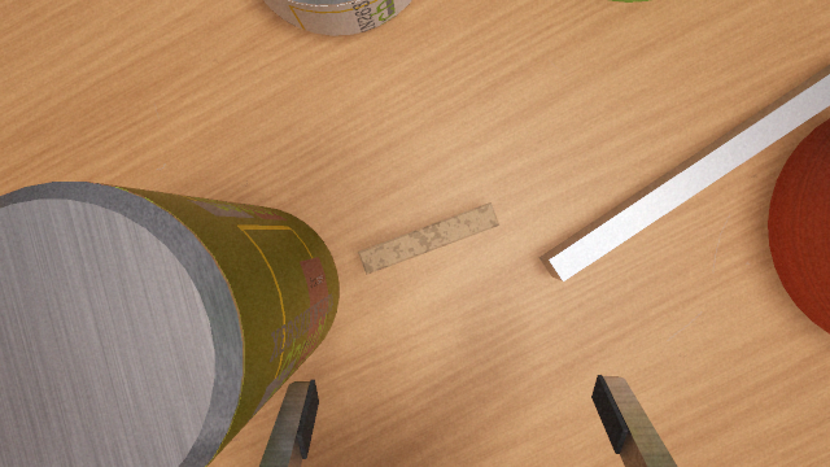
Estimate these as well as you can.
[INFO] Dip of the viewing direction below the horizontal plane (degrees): 88
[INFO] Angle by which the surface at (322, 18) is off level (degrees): 90
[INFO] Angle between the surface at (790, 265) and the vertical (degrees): 0
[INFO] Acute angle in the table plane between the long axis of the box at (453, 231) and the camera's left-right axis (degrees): 20
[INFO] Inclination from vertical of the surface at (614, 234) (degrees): 90
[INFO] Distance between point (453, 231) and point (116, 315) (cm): 12.1
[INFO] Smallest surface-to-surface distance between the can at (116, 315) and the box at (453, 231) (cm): 1.3
